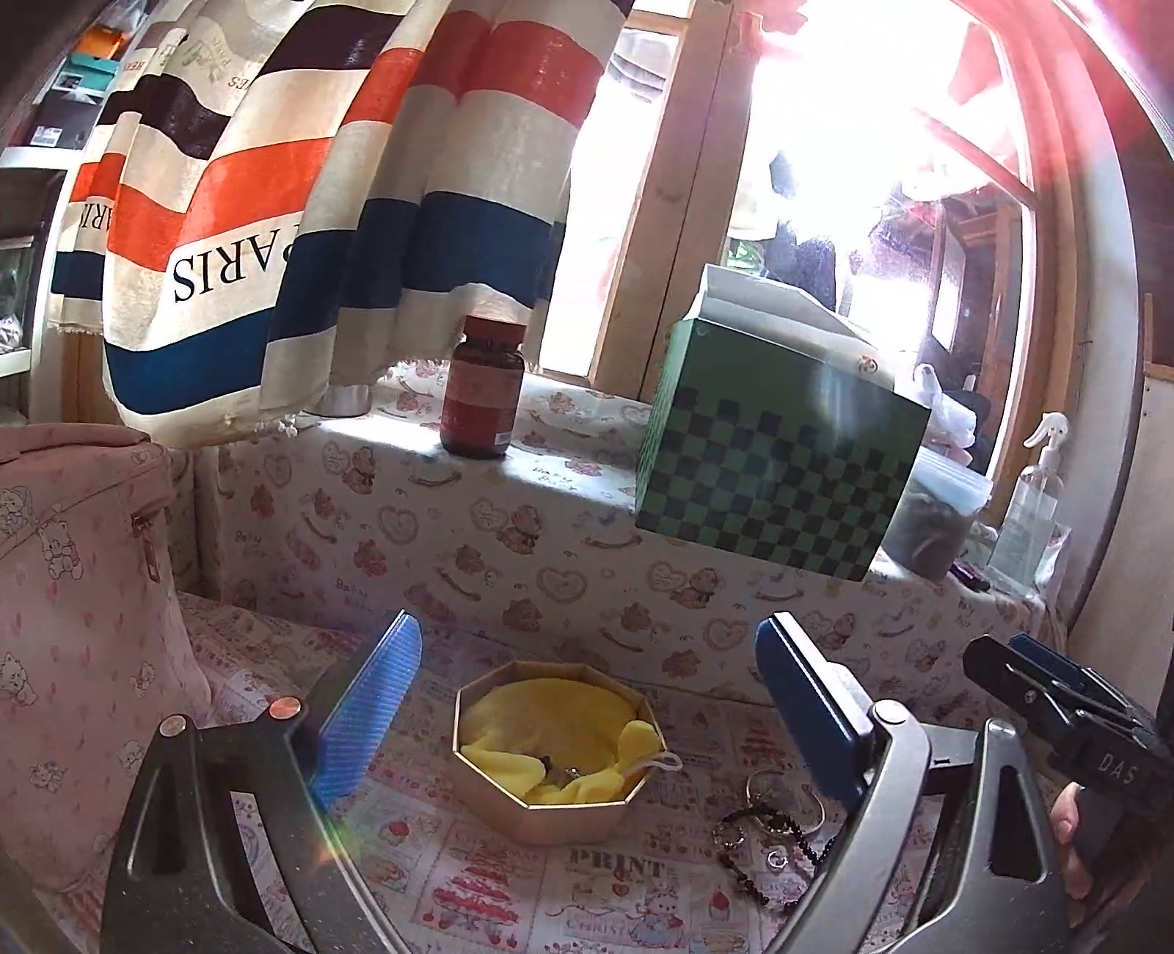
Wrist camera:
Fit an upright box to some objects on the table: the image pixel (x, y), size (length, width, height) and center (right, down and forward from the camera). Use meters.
1. octagonal box: [522, 823]; [0.098, 0.040, 0.034]; [-0.030, 0.172, 0.190] m

